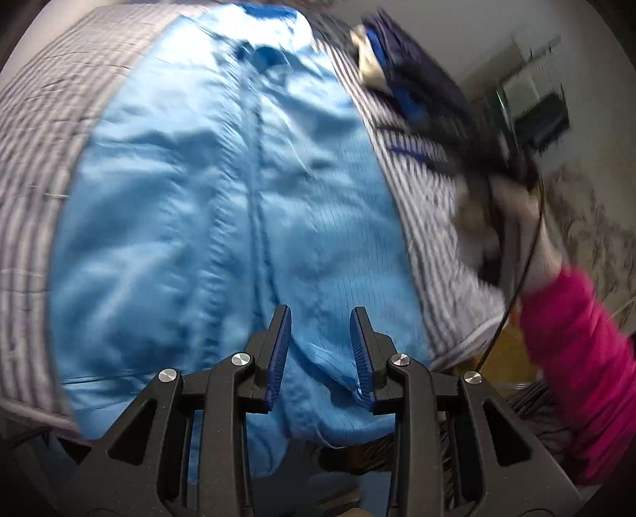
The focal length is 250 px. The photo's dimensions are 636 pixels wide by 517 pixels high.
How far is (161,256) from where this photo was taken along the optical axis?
13.6 centimetres

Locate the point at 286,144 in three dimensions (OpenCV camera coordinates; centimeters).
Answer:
(-3.3, -11.3, 23.8)

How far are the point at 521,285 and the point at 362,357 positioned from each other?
0.21 meters

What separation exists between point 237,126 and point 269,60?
0.578 ft

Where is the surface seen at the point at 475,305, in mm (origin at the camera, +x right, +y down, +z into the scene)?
(258, 87, 338)

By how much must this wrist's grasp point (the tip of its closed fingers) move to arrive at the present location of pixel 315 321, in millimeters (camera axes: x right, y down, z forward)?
(-3, 18, 55)

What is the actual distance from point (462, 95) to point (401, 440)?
2.384 feet

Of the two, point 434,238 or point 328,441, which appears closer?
point 328,441

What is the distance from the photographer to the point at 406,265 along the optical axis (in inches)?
10.45

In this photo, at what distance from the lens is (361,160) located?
296 mm

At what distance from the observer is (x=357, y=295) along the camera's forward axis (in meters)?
0.22

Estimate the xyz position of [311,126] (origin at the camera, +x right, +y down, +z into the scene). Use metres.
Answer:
(-0.009, -0.153, 0.270)

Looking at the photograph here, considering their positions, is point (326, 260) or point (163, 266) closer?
point (163, 266)

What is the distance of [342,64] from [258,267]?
56.5 centimetres

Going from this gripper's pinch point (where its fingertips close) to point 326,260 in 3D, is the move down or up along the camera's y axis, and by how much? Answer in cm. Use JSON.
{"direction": "up", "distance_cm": 2.8}

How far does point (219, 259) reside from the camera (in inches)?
6.35

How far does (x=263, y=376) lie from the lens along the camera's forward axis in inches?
2.91

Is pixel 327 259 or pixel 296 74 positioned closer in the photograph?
pixel 327 259

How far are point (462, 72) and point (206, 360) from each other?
2.54m

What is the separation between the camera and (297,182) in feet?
0.74

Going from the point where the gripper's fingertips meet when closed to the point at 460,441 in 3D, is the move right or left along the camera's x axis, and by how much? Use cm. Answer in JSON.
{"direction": "right", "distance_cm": 4.4}

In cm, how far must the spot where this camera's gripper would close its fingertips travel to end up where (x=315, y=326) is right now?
5.8

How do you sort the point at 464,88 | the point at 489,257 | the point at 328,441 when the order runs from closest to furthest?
the point at 328,441 < the point at 489,257 < the point at 464,88

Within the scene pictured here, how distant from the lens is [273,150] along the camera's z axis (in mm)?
225

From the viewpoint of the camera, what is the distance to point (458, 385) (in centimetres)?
6.7

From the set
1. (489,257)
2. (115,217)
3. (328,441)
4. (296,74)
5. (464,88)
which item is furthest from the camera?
(464,88)

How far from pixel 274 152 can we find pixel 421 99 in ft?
1.36
